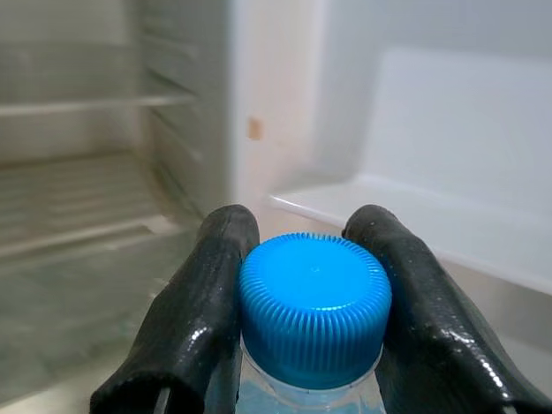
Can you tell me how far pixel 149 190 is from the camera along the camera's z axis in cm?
46.5

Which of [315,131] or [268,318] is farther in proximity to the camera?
[315,131]

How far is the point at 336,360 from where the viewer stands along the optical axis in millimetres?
63

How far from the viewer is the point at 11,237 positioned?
1.186 ft

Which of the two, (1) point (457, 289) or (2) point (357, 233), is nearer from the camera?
(1) point (457, 289)

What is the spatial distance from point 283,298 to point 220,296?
0.037 feet

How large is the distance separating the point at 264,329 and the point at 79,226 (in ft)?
1.297

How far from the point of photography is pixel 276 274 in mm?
70

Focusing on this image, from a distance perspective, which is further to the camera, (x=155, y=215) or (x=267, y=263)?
(x=155, y=215)

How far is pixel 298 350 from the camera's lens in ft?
0.205

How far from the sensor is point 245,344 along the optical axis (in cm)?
7.0

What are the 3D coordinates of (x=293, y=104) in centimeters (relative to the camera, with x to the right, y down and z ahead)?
(1.5, -8.9, 30.9)

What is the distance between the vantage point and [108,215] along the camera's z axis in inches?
16.36

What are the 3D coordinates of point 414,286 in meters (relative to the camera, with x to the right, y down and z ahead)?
(0.025, 0.014, 0.065)

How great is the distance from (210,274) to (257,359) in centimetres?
1.9

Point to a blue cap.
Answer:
[314,308]

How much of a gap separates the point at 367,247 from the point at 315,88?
0.236 m

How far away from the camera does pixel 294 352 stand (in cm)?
6.3
